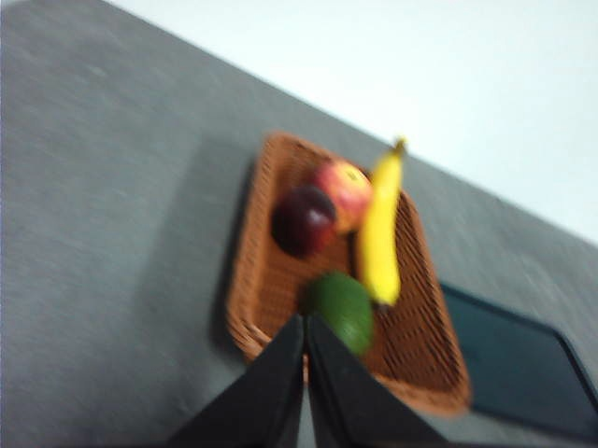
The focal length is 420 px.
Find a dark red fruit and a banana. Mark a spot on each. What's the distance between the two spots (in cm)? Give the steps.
Dark red fruit: at (304, 218), depth ~ 37.9 cm
Banana: at (378, 274), depth ~ 39.6 cm
Gap across the image ~ 8.7 cm
Depth gap = 39.6 - 37.9 = 1.7 cm
Distance = sqrt(gap across the image**2 + depth gap**2) = sqrt(8.7**2 + 1.7**2) = 8.9 cm
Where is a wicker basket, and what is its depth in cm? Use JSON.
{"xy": [414, 357], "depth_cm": 36.1}
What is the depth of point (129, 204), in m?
0.369
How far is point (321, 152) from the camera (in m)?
0.484
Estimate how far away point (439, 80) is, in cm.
71.4
